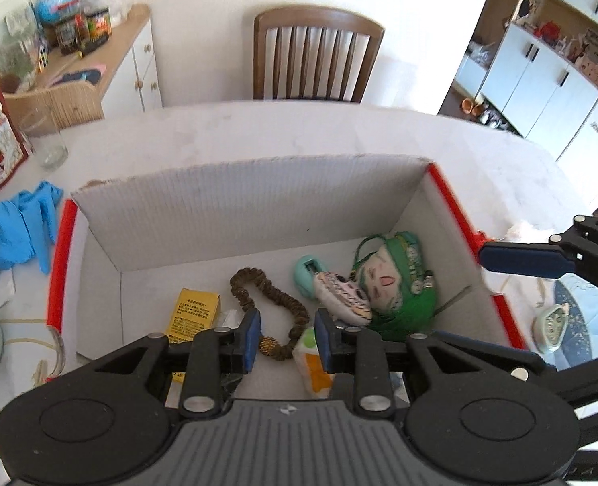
**State how much farther from the camera point x=82, y=175 is than point x=123, y=322. Measure in cm.**
8.1

**Which lies at a shorter distance from the camera: point x=495, y=155 or point x=201, y=388?**
point x=201, y=388

**In this photo, does point x=407, y=117 lie less than 90 centimeters from the point the shot was taken from? True or false?**
True.

**What's the depth of point x=499, y=128 in this frame in cm?**
203.1

**In three-dimensional space, how far apart are point x=495, y=155 and point x=499, y=128 in cm?**
223.6

**At what distance from the camera does point x=357, y=258 appear in cm?**
28.7

**Give the 3D distance separating point x=357, y=258 and point x=123, y=322. Measure in cm.**
22.4

